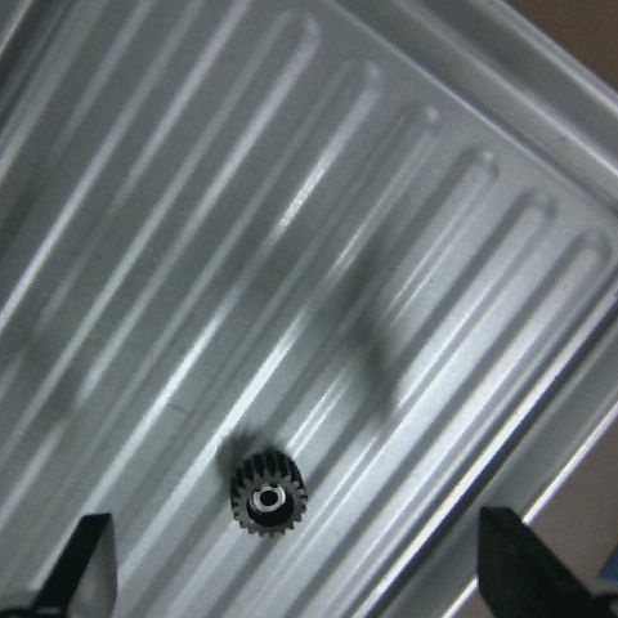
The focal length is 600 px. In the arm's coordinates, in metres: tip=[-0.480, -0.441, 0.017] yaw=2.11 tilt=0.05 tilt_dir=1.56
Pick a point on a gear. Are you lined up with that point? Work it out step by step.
Gear: at (269, 496)
Spot straight below the gripper: (289, 510)
Offset right in the picture ~ -0.006 m
Offset up in the picture ~ 0.002 m
Picture right, in the arm's axes = (cos(yaw), sin(yaw)) = (cos(2.11), sin(2.11)) = (-0.513, 0.858)
Picture up, in the arm's axes = (-sin(yaw), cos(yaw)) = (-0.858, -0.513)
Move = offset right * picture right + offset up * picture up = -0.006 * (-0.513, 0.858) + 0.002 * (-0.858, -0.513) = (0.001, -0.006) m
Target = tip + move = (-0.480, -0.441) + (0.001, -0.006) = (-0.479, -0.447) m
Length of the move = sqrt(0.001**2 + (-0.006)**2) = 0.006 m
Lined up (within 0.02 m)? 0.006 < 0.02, so yes
